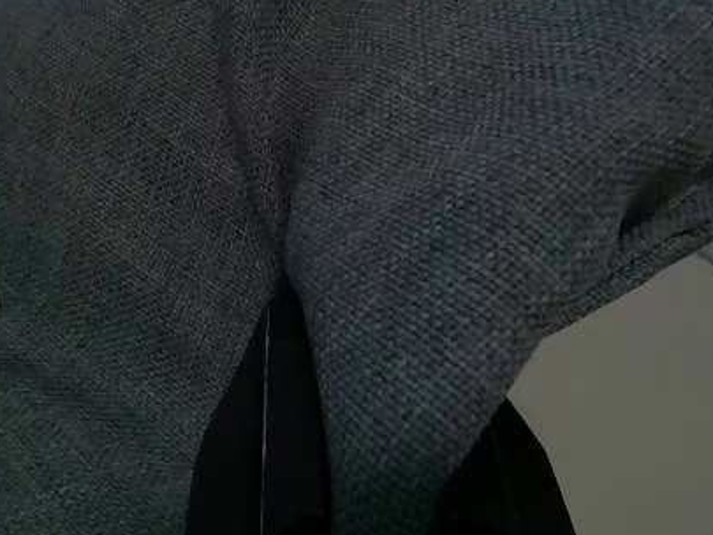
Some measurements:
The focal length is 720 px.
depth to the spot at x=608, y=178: 73 mm.
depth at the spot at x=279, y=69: 106 mm.
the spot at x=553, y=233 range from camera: 71 mm.
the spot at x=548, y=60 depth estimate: 79 mm.
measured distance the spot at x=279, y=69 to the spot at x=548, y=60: 43 mm.
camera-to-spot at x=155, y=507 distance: 97 mm.
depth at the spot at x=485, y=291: 69 mm.
